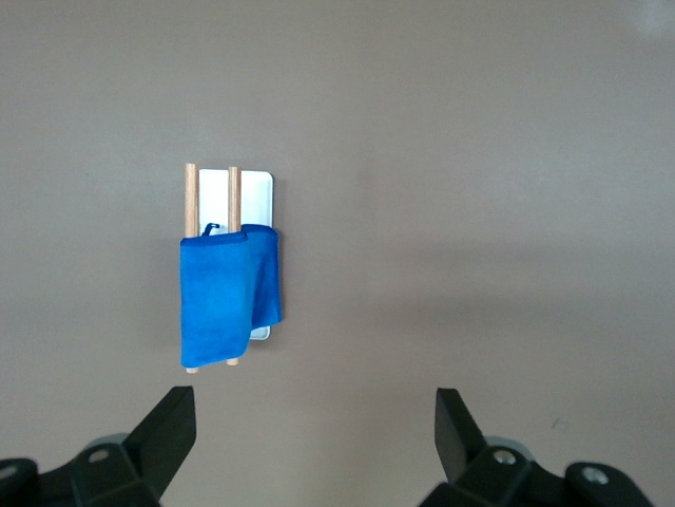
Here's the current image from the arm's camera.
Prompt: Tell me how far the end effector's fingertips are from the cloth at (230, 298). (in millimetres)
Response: Around 338 mm, I'd say.

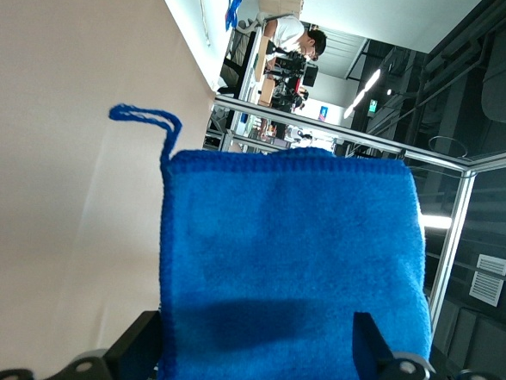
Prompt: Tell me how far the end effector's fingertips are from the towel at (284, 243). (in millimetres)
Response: Around 49 mm, I'd say.

